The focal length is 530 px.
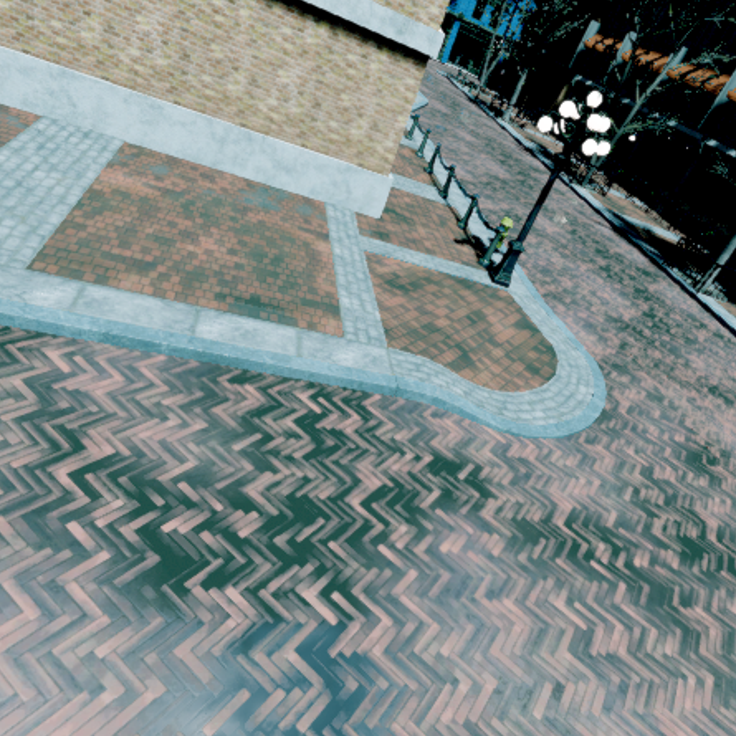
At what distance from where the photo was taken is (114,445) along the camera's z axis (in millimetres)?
4889

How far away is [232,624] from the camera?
3922 mm

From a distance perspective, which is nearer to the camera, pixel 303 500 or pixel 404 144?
pixel 303 500

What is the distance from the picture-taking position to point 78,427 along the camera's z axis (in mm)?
4927

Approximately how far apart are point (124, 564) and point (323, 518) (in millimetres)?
1676

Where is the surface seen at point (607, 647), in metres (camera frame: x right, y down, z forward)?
(2.28, 2.66, 4.76)

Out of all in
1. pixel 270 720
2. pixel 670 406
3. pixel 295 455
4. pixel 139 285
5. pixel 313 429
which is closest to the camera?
pixel 270 720

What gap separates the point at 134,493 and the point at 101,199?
5.41m

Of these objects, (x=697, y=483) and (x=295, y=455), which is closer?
(x=295, y=455)

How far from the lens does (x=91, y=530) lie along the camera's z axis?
165 inches

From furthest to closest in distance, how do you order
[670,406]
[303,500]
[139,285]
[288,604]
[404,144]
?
[404,144] > [670,406] > [139,285] > [303,500] > [288,604]

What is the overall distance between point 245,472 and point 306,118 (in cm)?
774

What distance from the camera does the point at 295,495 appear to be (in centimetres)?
507

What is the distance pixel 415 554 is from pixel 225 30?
360 inches

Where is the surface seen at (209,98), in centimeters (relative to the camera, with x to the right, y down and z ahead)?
(-282, -483, 1000)

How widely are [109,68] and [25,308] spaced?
19.6 feet

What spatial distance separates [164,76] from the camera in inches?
383

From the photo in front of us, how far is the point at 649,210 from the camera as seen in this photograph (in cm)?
2597

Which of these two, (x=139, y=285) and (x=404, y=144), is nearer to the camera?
(x=139, y=285)

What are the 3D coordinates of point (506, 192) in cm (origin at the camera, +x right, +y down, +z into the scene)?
(489, -607, 1848)

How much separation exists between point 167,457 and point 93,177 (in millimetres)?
5700

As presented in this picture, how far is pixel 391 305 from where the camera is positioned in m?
8.56

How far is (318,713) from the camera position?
3.60 m
